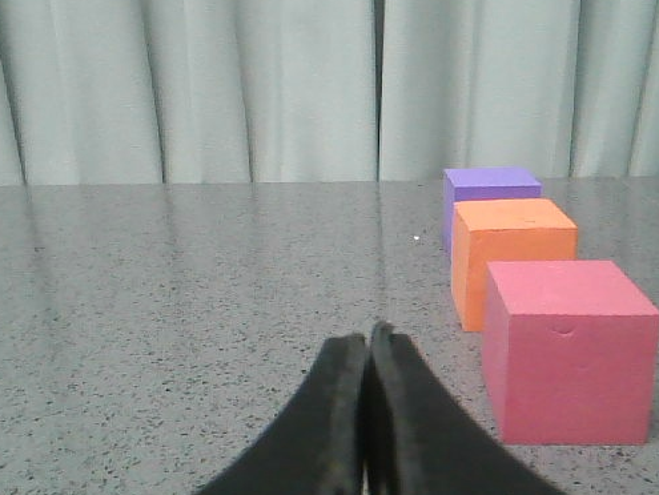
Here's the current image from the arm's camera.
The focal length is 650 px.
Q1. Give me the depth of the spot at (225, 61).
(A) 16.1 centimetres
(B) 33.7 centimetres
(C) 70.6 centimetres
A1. (C) 70.6 centimetres

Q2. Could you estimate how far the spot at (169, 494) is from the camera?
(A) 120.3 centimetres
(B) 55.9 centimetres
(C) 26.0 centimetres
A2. (C) 26.0 centimetres

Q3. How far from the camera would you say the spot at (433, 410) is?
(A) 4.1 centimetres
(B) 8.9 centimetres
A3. (B) 8.9 centimetres

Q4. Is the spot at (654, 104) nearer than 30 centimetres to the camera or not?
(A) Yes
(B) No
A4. (B) No

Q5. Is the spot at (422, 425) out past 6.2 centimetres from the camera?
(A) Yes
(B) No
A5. (A) Yes

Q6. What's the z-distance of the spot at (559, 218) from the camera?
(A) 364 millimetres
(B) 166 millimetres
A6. (A) 364 millimetres

